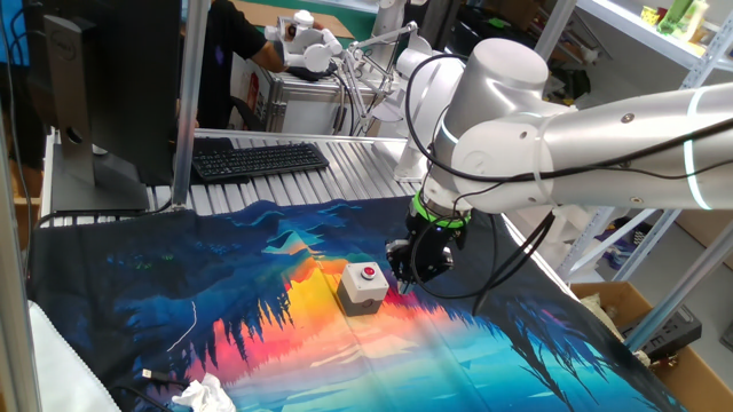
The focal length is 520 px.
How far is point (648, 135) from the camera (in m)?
0.414
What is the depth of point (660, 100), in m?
0.424
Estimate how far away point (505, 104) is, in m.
0.603
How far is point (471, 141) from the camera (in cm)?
54.0
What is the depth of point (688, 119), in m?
0.393
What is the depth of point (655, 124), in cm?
41.3
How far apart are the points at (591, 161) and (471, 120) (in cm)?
23.4
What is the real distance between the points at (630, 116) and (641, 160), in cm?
4.1
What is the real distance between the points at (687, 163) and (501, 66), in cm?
26.9
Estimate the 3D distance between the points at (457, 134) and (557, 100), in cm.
13.6
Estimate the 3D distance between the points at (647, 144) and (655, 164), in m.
0.017
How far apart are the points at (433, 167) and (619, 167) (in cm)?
32.5
